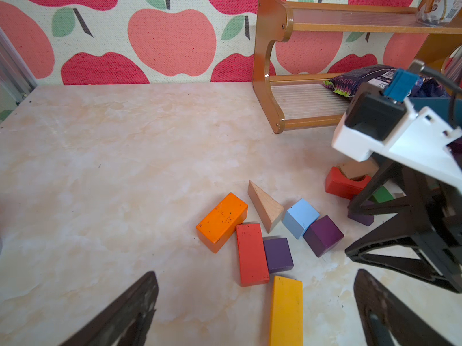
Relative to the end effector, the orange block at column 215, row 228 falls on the left.
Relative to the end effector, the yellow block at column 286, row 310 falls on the right.
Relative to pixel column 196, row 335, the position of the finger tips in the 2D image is higher.
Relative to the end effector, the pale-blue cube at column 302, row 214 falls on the right.
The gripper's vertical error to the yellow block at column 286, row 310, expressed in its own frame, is 4.2 inches down.
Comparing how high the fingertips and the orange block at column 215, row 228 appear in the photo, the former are lower.
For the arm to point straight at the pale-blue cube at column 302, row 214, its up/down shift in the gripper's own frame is 2.5 inches down.
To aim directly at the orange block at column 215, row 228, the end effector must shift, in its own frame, down.
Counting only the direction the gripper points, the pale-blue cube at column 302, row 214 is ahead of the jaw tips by 4.9 inches.
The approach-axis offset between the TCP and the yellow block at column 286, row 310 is 1.7 inches.
